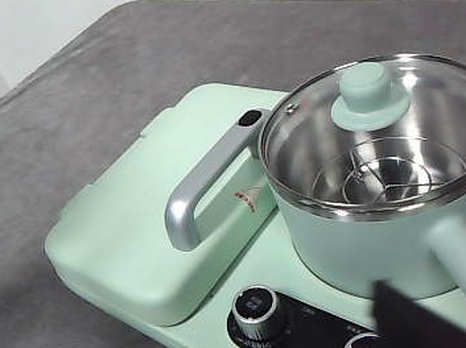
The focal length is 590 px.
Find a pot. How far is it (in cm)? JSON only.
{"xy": [384, 153], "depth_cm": 38.8}
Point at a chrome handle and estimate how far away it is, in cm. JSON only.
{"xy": [180, 216], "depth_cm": 44.1}
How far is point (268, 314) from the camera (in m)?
0.400
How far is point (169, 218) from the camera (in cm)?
44.5
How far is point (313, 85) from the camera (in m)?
0.445
